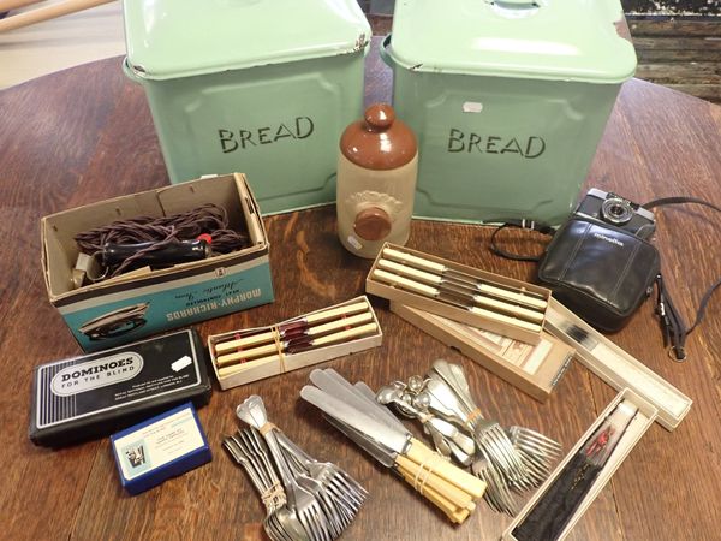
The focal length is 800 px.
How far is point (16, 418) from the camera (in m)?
0.901
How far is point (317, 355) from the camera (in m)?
0.944
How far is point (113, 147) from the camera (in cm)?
121.0
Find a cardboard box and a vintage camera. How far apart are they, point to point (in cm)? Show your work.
Cardboard box: pixel (159, 286), depth: about 91.9 cm
Vintage camera: pixel (602, 260), depth: about 97.0 cm
Offset in the image plane: about 52.5 cm
Depth offset = 97.0 - 91.9 = 5.1 cm
Total distance = sqrt(offset in the image plane^2 + depth offset^2) = sqrt(52.5^2 + 5.1^2) = 52.7 cm
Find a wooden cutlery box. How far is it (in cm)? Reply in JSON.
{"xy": [454, 308], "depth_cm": 95.8}
